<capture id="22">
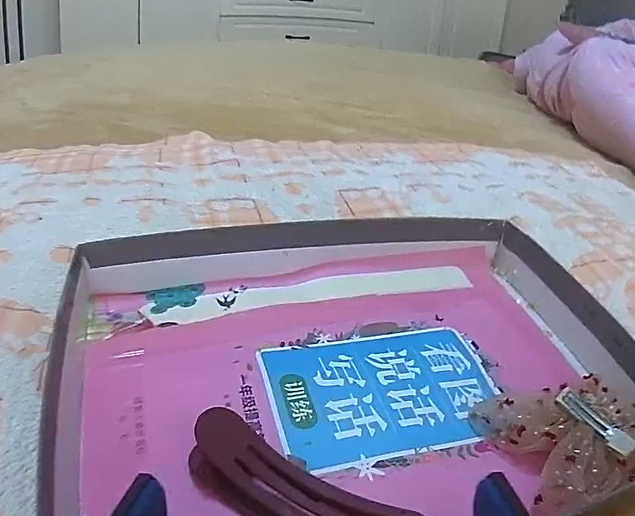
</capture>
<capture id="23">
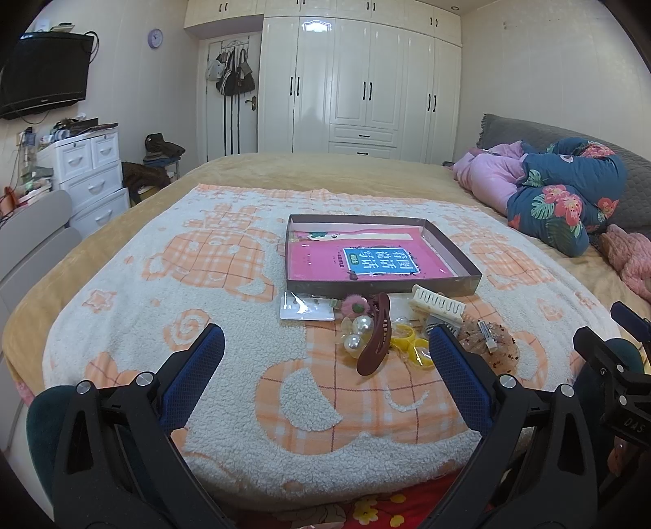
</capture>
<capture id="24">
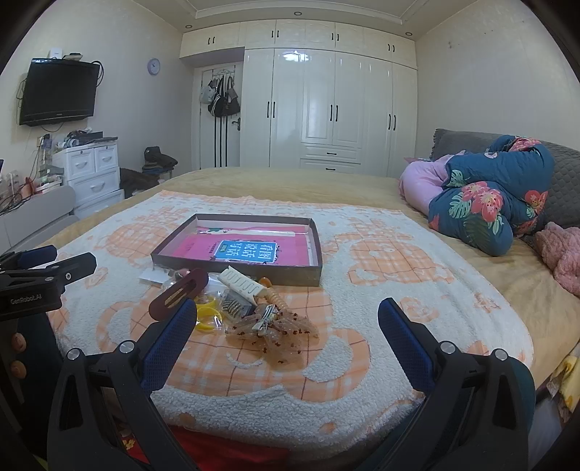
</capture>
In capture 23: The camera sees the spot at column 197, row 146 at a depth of 290.8 centimetres.
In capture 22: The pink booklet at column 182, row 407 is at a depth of 23.2 centimetres.
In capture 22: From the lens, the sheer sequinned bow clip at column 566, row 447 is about 20.2 centimetres away.
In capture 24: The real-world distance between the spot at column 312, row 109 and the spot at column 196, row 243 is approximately 262.6 centimetres.
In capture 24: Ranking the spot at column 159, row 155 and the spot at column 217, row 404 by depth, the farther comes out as the spot at column 159, row 155.
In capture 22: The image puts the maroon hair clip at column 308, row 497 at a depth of 19.1 centimetres.
